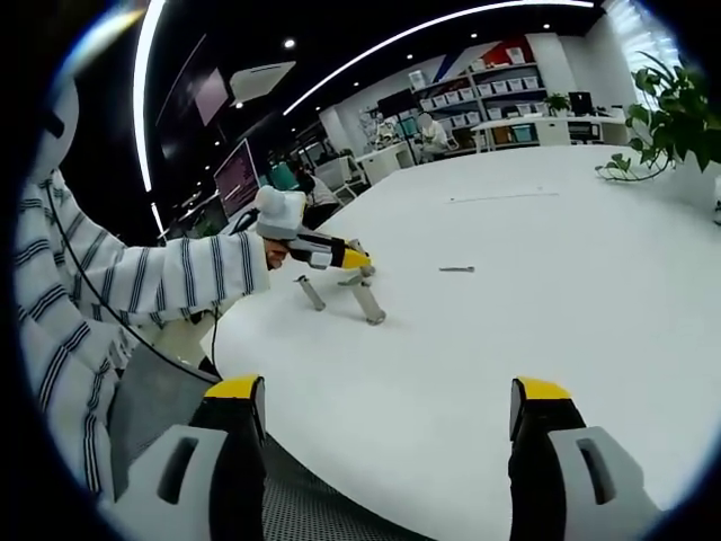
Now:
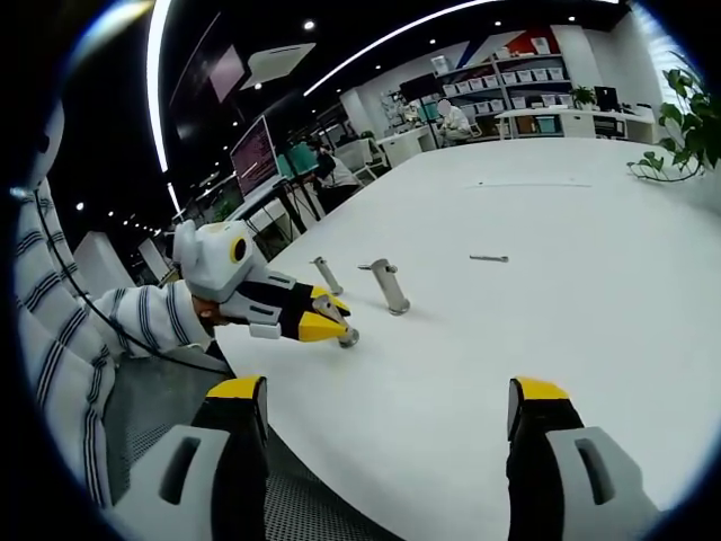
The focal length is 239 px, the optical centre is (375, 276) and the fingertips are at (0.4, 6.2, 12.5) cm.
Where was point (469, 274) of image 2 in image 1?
[441, 285]
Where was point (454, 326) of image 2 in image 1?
[426, 332]
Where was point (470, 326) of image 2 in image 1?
[440, 331]
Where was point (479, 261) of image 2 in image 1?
[449, 273]
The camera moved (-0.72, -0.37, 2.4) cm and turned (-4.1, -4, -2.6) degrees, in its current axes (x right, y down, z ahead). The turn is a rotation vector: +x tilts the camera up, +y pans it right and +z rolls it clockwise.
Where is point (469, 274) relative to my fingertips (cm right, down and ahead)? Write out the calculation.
In image 1: (441, 285)
Lens distortion: too large to triangulate
Depth by eye ≈ 27.4 cm
Right of the camera ≈ 11.3 cm
Down from the camera ≈ -0.2 cm
Offset = (right, down, depth) - fingertips = (11.3, -0.2, 27.4) - (0.4, 6.2, 12.5) = (10.9, -6.4, 14.9) cm
Would closing now pinch that exact spot? no
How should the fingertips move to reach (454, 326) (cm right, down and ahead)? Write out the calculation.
In image 1: (426, 332)
Lens distortion: too large to triangulate
Depth by eye ≈ 22.5 cm
Right of the camera ≈ 7.8 cm
Down from the camera ≈ 5.0 cm
Offset = (right, down, depth) - fingertips = (7.8, 5.0, 22.5) - (0.4, 6.2, 12.5) = (7.4, -1.2, 10.0) cm
Would closing now pinch that exact spot? no
